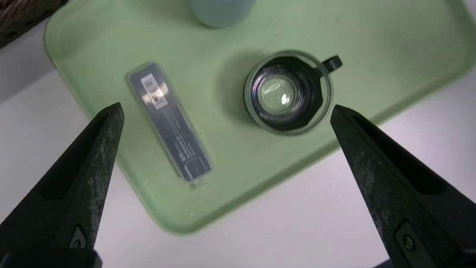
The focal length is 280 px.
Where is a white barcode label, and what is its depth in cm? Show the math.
Pixel: (148, 82)
Opposite edges: (146, 75), (161, 107)
Size in the image = sqrt((161 - 146)^2 + (107 - 75)^2) = 35 px
True size ≈ 3.4 cm
Depth = focal length * true size / size in the image = 280 * 3.4 / 35 = 27.2 cm
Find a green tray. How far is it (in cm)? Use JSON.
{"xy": [382, 14], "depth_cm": 28.4}
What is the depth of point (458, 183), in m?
0.30
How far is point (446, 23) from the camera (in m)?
0.28
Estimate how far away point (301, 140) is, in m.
0.29
